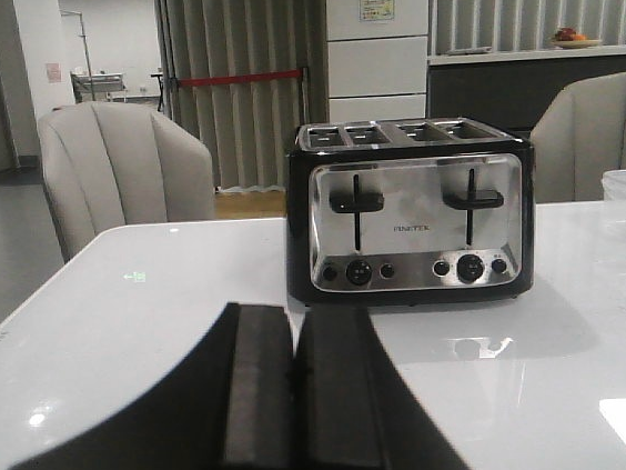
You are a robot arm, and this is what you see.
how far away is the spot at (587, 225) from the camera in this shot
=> 834 mm
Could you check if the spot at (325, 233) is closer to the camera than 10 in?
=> No
